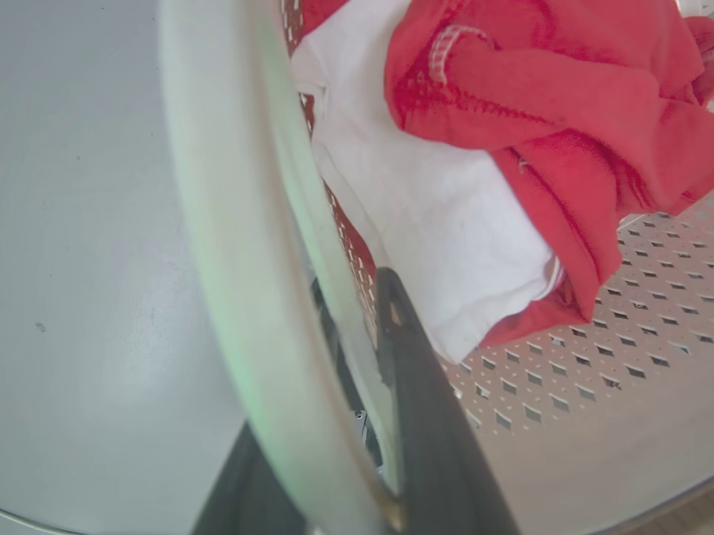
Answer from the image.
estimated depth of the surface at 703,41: 17 centimetres
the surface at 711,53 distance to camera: 17 centimetres
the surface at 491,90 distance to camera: 13 centimetres
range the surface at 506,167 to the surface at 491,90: 3 centimetres
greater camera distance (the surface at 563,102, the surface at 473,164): the surface at 473,164
